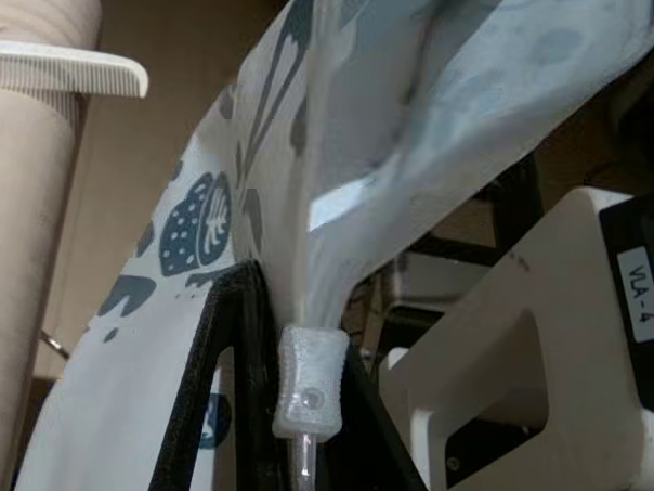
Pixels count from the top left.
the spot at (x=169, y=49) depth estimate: 146 cm
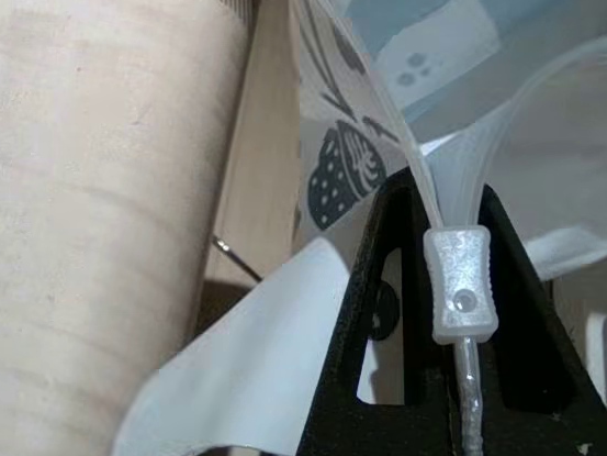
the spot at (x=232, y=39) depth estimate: 33 cm
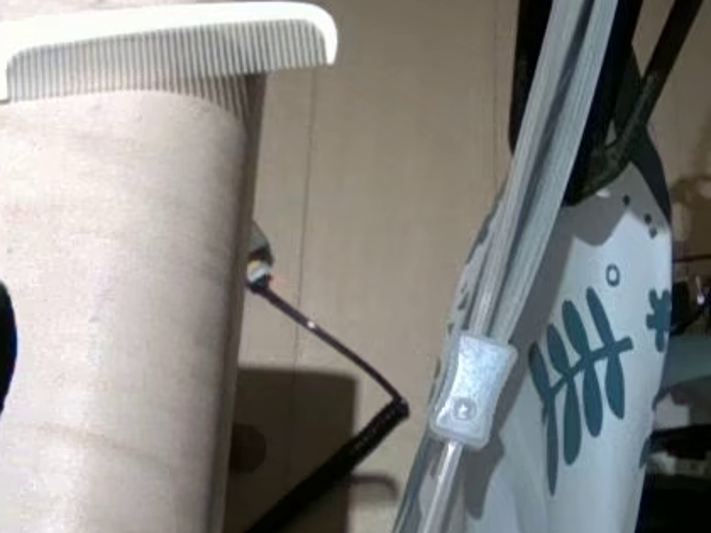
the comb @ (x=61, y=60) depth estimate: 35 cm
